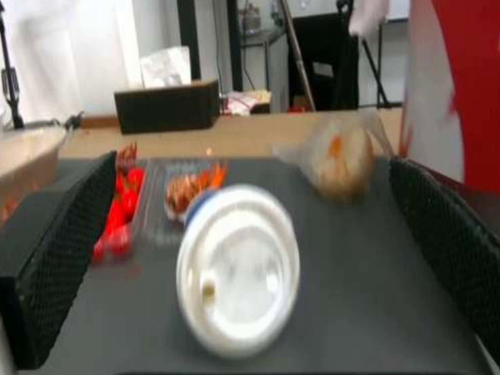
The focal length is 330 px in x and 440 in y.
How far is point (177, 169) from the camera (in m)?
0.555
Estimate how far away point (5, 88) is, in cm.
81.3
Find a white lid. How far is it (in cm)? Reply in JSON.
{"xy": [237, 271], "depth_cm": 21.7}
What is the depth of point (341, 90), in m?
2.316
